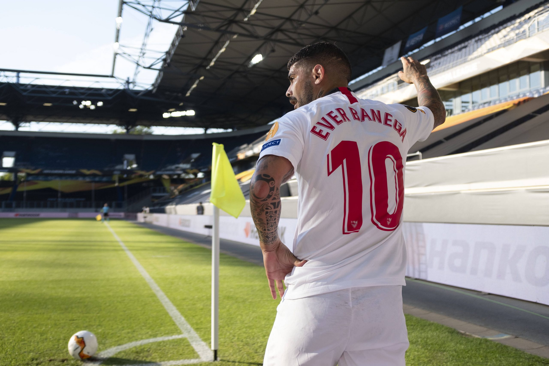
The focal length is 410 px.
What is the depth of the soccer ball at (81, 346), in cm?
363.5
